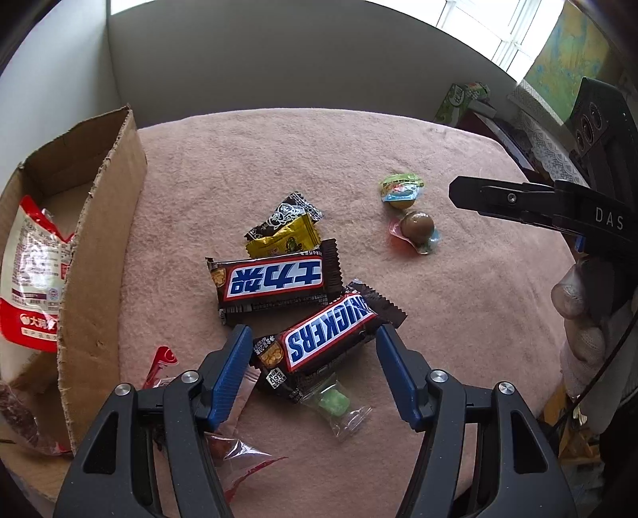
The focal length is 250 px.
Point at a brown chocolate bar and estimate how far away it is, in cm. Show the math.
Location: (302, 277)
Opposite edges: (216, 290), (340, 272)
Apparent span = √((340 - 216)² + (290 - 272)²) = 125 px
Actual span ≈ 7.1 cm
Distance from the camera = focal length · actual span / apparent span = 250 · 7.1 / 125 = 14.2 cm
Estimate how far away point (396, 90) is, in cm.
65.3
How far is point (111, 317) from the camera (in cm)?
10.2
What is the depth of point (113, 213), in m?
0.111
